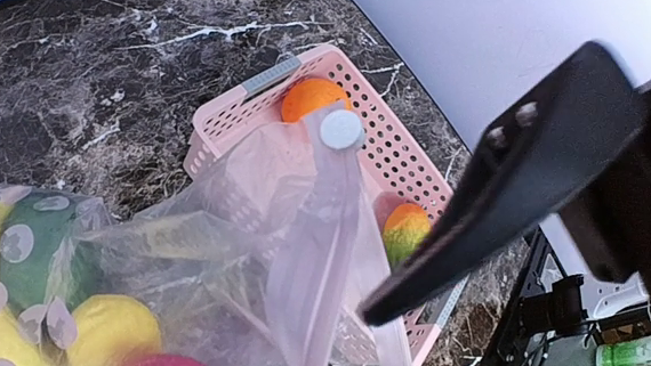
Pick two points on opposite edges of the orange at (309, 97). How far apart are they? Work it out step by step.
Physical size ≈ 6.8 cm
Edges: (282, 104), (343, 90)
Apparent size = √((343 - 282)² + (104 - 90)²) = 63 px
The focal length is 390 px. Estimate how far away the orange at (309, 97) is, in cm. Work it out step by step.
Depth = focal length × physical size / apparent size = 390 × 6.8 / 63 = 42.1 cm
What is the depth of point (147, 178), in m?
0.35
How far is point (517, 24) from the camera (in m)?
0.54
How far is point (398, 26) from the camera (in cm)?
68.6
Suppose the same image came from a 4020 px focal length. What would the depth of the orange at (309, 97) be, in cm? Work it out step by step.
Depth = focal length × physical size / apparent size = 4020 × 6.8 / 63 = 433.9 cm
